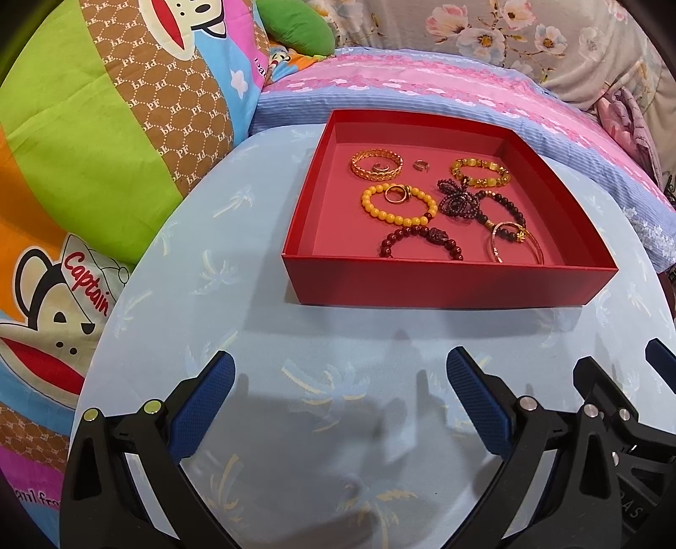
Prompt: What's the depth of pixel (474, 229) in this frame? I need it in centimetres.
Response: 20.3 centimetres

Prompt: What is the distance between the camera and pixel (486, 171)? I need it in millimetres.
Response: 261 millimetres

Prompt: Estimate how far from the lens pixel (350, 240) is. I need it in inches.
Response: 7.9 inches

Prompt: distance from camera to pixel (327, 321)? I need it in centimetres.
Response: 16.4 centimetres

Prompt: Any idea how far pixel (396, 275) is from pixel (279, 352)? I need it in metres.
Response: 0.084 metres

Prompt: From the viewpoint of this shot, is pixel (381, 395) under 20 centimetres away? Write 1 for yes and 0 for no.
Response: 1

